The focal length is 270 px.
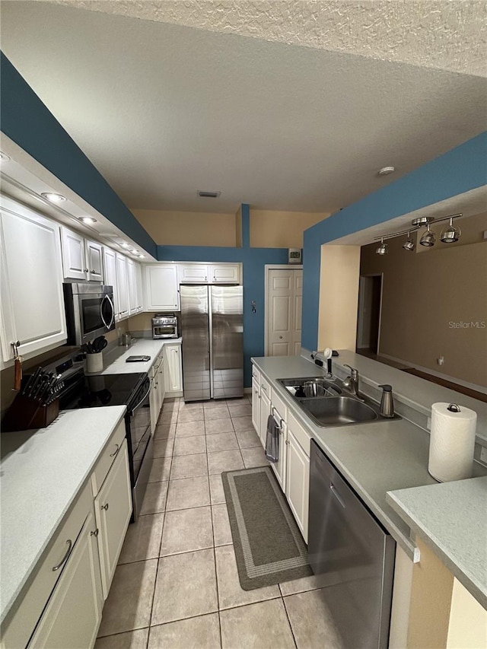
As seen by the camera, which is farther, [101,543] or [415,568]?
[101,543]

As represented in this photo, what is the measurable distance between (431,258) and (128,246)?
18.1 ft

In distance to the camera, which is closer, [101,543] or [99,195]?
[101,543]

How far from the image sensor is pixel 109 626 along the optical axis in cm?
134

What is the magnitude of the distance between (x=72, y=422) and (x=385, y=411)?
73.7 inches

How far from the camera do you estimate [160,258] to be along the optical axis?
12.8 ft

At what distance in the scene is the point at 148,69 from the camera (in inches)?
56.9

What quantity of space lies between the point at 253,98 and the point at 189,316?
2611 mm

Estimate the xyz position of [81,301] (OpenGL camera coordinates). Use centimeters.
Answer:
(-109, 15, -179)

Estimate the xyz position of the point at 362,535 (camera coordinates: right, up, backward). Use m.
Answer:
(0.46, -0.81, -1.03)

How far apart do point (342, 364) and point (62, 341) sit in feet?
6.99

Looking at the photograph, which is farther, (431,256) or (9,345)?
(431,256)

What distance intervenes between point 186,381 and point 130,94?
10.5ft

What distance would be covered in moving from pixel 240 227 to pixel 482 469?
380 centimetres

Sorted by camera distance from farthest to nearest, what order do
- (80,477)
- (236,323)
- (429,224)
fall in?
(236,323)
(429,224)
(80,477)

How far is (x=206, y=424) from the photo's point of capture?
3332 millimetres

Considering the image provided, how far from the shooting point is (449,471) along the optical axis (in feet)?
3.40

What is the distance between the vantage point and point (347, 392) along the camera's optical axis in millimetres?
2021

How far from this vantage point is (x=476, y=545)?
0.69 meters

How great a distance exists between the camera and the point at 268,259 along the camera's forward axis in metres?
4.16

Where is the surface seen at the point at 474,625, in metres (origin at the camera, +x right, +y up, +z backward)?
(0.59, -0.76, -0.67)

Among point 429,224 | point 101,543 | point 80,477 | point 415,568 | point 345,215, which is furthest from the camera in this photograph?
point 345,215

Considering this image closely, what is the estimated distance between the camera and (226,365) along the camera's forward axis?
3.97 metres
